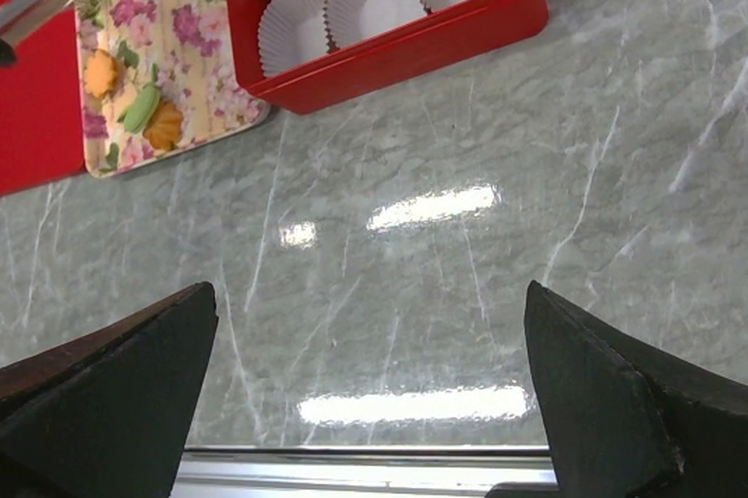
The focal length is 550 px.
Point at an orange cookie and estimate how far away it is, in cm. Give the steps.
Location: (101, 73)
Edge pixels: (93, 97), (108, 53)
Size in the image = sqrt((108 - 93)^2 + (97 - 53)^2) = 46 px
True size: about 4.2 cm
Depth = focal length * true size / size in the image = 550 * 4.2 / 46 = 50.2 cm
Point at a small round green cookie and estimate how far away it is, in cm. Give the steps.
Location: (141, 110)
Edge pixels: (126, 130), (158, 88)
Size in the image = sqrt((158 - 126)^2 + (130 - 88)^2) = 53 px
True size: about 4.6 cm
Depth = focal length * true size / size in the image = 550 * 4.6 / 53 = 47.7 cm
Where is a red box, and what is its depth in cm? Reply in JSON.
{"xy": [507, 16], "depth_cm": 31.5}
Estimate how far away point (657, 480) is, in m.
0.074
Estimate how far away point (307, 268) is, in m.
0.409
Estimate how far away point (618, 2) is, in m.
0.324
